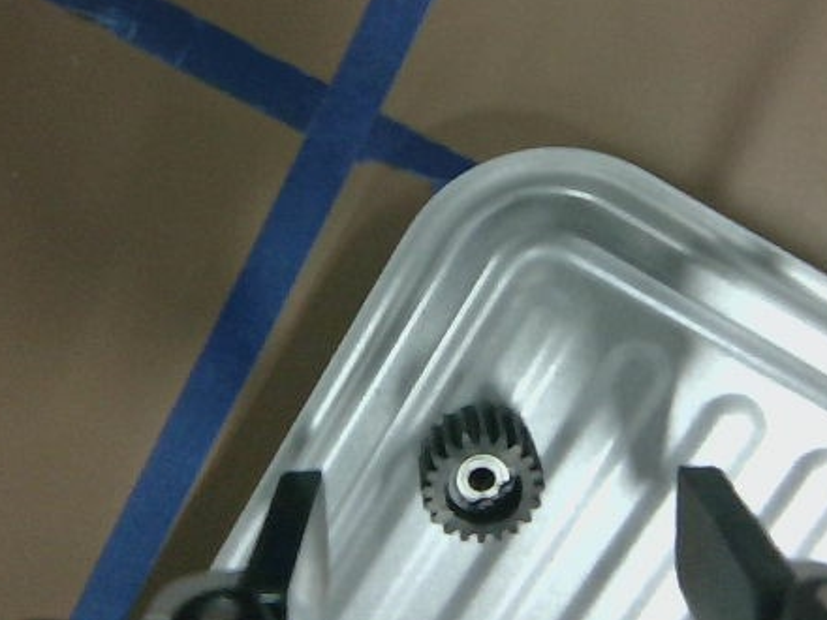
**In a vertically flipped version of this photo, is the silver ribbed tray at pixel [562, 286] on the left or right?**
Right.

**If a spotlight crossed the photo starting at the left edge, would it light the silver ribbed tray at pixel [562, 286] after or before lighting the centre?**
After.

